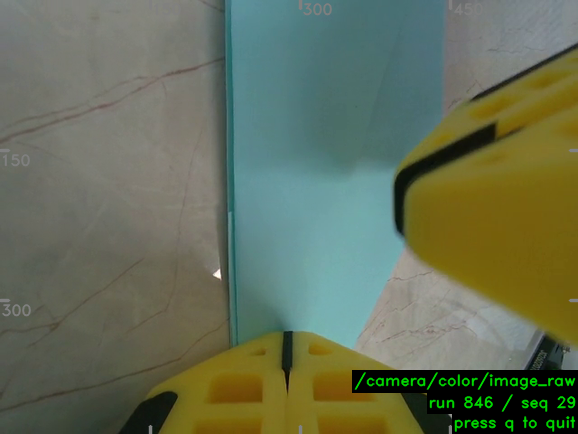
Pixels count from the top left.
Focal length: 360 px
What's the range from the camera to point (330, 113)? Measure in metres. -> around 0.094 m
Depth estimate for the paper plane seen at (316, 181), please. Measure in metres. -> around 0.094 m
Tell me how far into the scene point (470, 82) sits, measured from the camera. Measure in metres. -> around 0.148 m
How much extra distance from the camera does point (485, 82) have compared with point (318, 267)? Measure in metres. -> around 0.058 m
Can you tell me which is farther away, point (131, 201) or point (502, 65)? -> point (502, 65)
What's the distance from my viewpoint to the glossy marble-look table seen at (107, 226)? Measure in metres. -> around 0.061 m
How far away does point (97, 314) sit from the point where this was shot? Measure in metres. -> around 0.062 m
